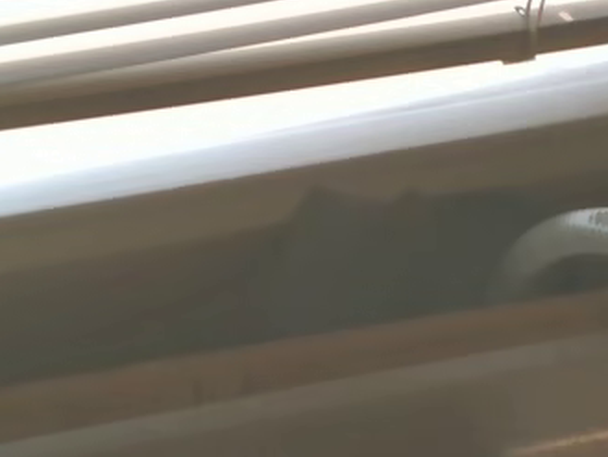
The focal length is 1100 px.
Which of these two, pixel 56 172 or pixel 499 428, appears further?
pixel 56 172

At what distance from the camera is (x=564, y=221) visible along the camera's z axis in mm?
332

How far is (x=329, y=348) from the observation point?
31.5 centimetres

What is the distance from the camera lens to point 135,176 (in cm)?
40.8

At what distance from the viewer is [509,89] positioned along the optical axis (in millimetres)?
406

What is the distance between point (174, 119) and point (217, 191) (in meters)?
0.04

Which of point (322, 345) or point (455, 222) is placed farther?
point (455, 222)

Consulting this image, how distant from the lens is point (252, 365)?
31.4 centimetres

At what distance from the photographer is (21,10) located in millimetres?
330

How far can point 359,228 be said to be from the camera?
43.8 centimetres

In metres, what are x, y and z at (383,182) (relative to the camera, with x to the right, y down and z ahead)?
(0.030, -0.018, 0.423)

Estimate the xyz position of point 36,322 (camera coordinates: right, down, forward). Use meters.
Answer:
(-0.105, 0.037, 0.444)

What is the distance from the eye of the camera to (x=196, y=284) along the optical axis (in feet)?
1.46

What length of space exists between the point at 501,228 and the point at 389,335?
14.8 cm

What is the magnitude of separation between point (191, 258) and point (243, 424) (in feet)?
0.51

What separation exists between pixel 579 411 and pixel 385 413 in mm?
50

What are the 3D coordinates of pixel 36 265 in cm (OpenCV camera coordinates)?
(-10.1, 1.4, 42.5)

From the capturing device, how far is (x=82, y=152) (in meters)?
0.40

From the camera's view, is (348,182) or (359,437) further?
(348,182)

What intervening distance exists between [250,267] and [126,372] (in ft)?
0.43

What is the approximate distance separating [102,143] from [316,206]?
85 millimetres
